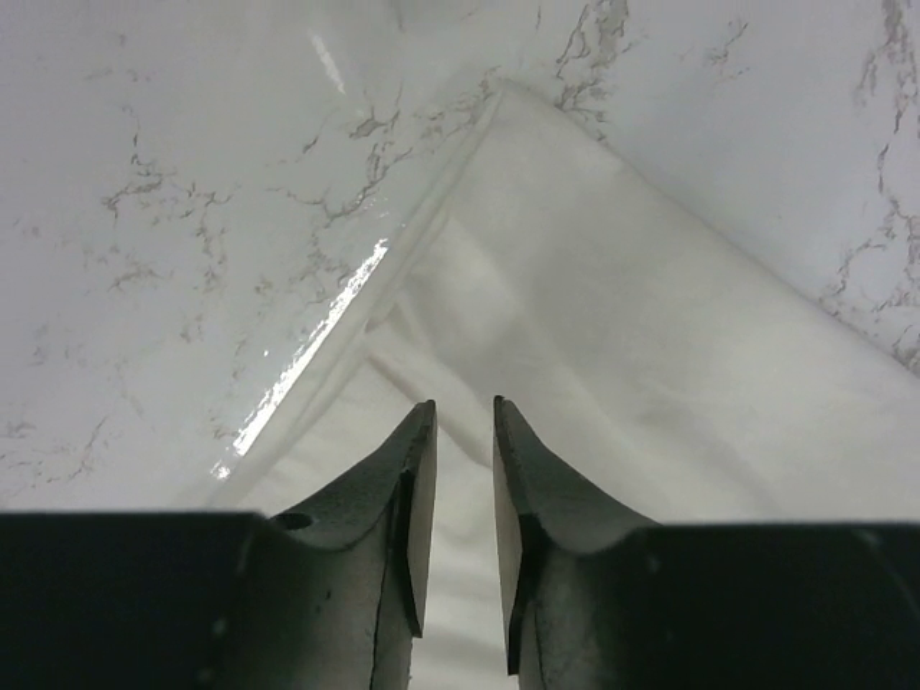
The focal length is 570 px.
tool tip to the white cloth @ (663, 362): 99mm
